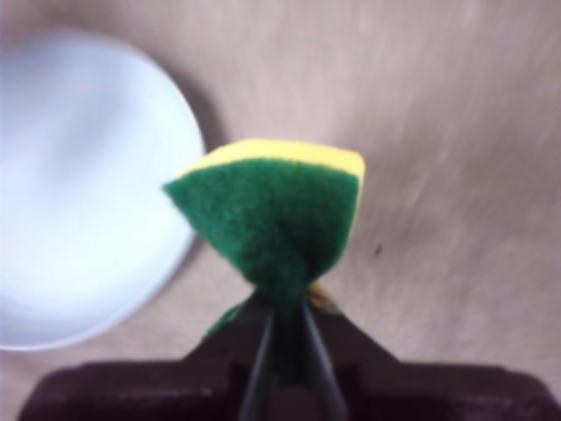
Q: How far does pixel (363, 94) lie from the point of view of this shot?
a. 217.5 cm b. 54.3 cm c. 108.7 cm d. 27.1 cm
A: d. 27.1 cm
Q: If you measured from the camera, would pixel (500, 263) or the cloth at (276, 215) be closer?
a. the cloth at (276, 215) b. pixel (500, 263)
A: a. the cloth at (276, 215)
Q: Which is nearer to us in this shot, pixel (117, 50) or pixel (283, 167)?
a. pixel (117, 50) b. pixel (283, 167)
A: b. pixel (283, 167)
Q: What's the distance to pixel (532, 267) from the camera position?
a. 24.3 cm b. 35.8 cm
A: a. 24.3 cm
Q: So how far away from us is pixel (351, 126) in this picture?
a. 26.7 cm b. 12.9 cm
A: a. 26.7 cm
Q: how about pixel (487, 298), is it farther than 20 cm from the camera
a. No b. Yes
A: b. Yes
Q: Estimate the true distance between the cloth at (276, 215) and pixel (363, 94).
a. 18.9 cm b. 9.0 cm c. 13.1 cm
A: a. 18.9 cm
